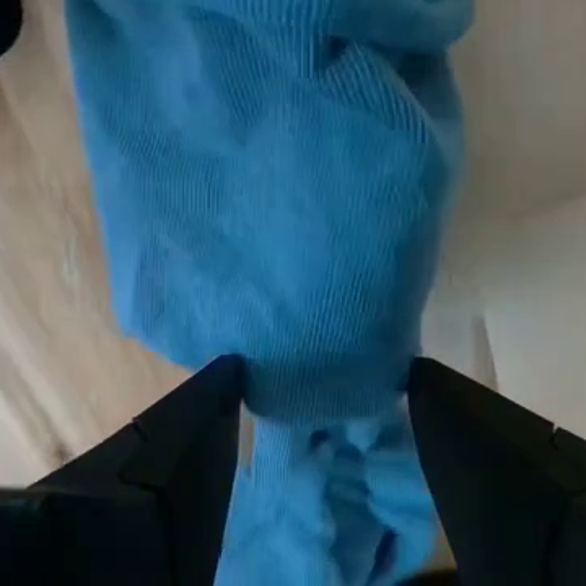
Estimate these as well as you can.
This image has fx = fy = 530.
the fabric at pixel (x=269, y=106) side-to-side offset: Left by 1 centimetre.
